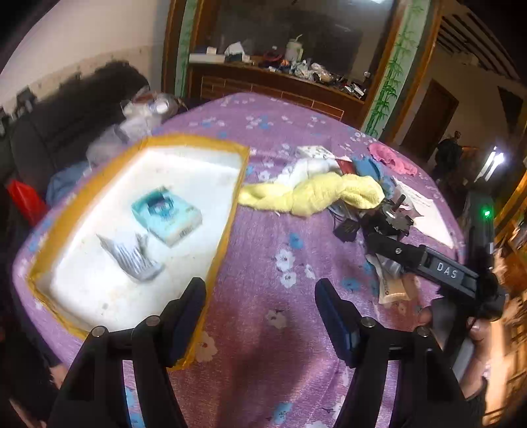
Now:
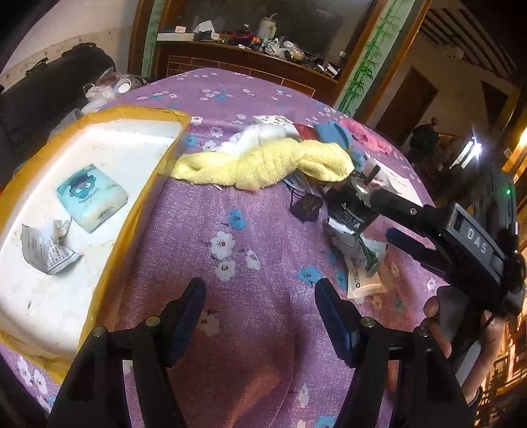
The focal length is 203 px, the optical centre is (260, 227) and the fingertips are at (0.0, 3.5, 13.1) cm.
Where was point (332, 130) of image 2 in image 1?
[367, 164]
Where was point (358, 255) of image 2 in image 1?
[389, 270]
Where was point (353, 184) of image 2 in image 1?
[384, 211]
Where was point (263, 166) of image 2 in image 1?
[314, 197]
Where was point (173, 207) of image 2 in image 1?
[242, 229]
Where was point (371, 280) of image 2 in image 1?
[397, 289]
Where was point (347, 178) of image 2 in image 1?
[379, 205]
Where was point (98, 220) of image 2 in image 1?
[179, 236]
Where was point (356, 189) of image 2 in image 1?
[386, 215]
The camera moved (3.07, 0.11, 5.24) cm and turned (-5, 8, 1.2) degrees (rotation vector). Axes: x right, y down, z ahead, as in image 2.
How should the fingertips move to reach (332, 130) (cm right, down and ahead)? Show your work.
In image 1: (367, 164)
Lens distortion: too large to triangulate
Estimated depth: about 21.9 cm
Right of the camera: about 9.0 cm
Down from the camera: about -12.0 cm
Offset = (right, down, depth) - fingertips = (9.0, -12.0, 21.9) - (0.0, 3.5, 13.1) = (9.0, -15.5, 8.8) cm
Between the fingers? no
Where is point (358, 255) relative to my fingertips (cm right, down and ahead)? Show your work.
In image 1: (389, 270)
Lens distortion: too large to triangulate
Estimated depth: about 20.1 cm
Right of the camera: about 10.8 cm
Down from the camera: about 3.1 cm
Offset = (right, down, depth) - fingertips = (10.8, 3.1, 20.1) - (0.0, 3.5, 13.1) = (10.8, -0.4, 7.0) cm
Between the fingers? no
